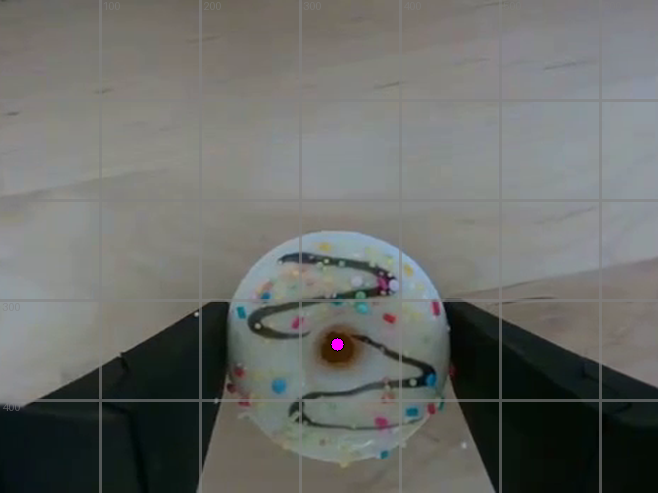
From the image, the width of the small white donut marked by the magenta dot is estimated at 4 centimeters.
